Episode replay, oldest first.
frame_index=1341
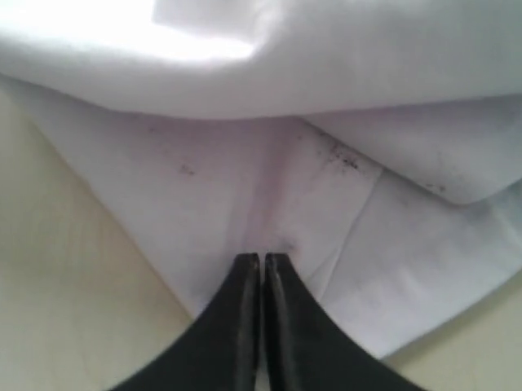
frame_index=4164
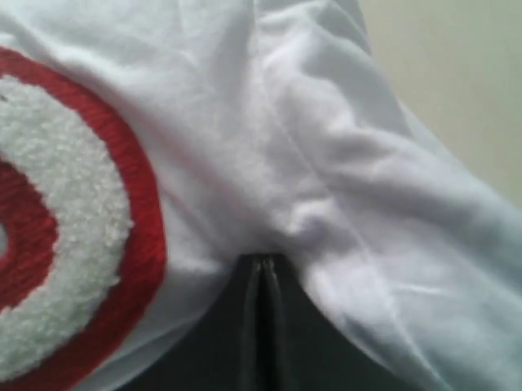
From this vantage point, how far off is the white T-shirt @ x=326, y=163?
Roughly 11.7 centimeters from the viewpoint.

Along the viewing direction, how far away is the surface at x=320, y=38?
Around 12.4 centimeters.

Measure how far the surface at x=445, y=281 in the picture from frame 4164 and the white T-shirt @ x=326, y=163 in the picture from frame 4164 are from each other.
Around 4.6 centimeters, point to point.

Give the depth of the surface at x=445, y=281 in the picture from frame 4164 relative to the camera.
Roughly 11.1 centimeters.

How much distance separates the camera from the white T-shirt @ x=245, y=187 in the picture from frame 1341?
Depth: 12.4 centimeters.

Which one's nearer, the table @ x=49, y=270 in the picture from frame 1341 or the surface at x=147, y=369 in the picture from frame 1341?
Going with the surface at x=147, y=369 in the picture from frame 1341.

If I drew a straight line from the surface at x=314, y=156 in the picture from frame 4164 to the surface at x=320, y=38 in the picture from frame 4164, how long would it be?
I'd say 3.7 centimeters.

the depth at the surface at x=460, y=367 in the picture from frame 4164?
Depth: 10.4 centimeters.

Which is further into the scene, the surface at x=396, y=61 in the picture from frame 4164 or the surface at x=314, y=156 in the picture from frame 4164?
The more distant is the surface at x=396, y=61 in the picture from frame 4164.

